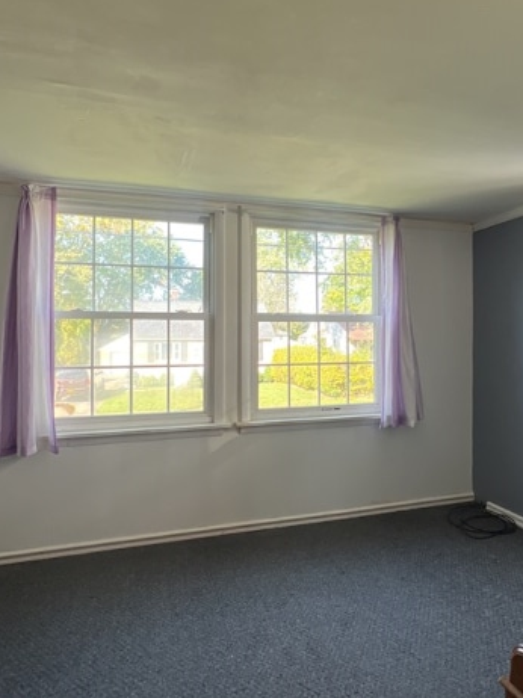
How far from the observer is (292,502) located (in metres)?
3.56

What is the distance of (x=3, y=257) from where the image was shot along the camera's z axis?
10.3 feet

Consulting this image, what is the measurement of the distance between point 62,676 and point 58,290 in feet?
6.82

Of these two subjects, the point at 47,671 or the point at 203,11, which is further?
the point at 47,671

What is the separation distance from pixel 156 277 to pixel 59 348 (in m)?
0.75

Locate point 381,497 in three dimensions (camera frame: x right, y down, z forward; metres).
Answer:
(0.92, 1.12, 3.73)

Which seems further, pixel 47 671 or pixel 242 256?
pixel 242 256

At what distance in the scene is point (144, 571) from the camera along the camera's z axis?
297cm

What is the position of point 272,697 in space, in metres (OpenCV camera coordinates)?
(0.05, 1.30, 1.91)

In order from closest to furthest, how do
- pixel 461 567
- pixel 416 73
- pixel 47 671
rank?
pixel 416 73
pixel 47 671
pixel 461 567

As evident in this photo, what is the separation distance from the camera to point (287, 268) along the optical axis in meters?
3.58

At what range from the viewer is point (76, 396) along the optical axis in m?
3.30

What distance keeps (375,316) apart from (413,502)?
1.46 meters

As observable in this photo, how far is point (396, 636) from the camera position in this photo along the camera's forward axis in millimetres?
2228

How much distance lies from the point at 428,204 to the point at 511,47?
1.95 m

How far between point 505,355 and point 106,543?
119 inches

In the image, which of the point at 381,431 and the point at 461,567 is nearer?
the point at 461,567

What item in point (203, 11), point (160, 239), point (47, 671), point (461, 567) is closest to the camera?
point (203, 11)

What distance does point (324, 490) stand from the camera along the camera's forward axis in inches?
142

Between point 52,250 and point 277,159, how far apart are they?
150 centimetres

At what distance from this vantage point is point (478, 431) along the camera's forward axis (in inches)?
150

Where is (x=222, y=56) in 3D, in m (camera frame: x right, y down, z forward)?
(-0.12, -0.96, 1.60)

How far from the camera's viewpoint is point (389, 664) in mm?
2052
